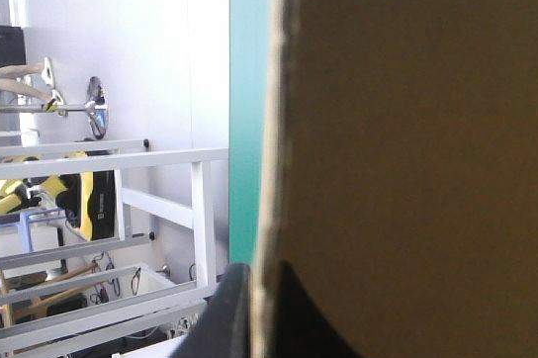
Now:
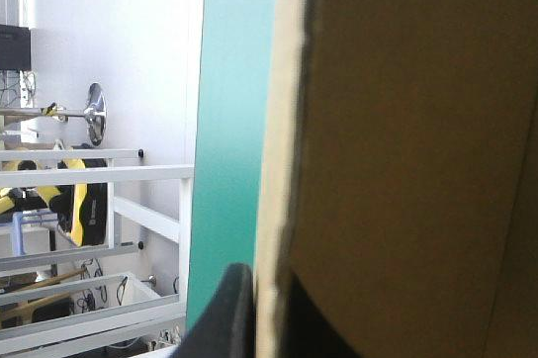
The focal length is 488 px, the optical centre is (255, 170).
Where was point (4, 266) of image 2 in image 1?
[14, 263]
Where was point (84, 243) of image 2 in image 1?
[94, 237]
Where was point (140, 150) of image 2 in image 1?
[146, 140]
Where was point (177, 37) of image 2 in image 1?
[176, 19]
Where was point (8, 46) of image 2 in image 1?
[2, 47]
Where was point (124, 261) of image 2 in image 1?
[136, 253]
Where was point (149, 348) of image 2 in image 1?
[169, 336]
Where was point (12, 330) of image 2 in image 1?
[27, 325]
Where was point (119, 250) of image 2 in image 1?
[130, 242]
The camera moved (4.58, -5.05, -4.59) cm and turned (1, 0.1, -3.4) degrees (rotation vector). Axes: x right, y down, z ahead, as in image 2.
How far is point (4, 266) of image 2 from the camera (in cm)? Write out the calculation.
Same point in image 1: (14, 263)
Lens distortion: small
Without the rotation = (14, 263) rotated by (-1, -0.1, 3.4) degrees = (7, 257)
Parallax in y = 257 - 266 = -9 px, too small to triangulate
Depth by eye ≈ 281.7 cm
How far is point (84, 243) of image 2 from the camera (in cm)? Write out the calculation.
Same point in image 1: (94, 237)
Lens distortion: small
Without the rotation = (94, 237) rotated by (-1, -0.1, 3.4) degrees = (89, 236)
Parallax in y = 236 - 243 = -7 px, too small to triangulate
Depth by eye ≈ 344.8 cm
